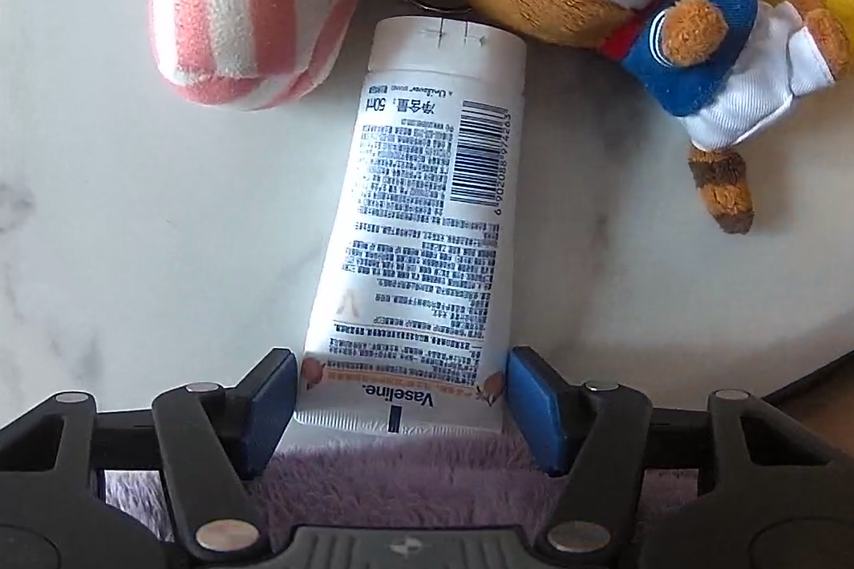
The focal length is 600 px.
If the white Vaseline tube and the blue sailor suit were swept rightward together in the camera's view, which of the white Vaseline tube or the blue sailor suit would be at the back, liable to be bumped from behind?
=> the white Vaseline tube
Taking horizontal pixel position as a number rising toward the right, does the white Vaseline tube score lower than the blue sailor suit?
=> yes
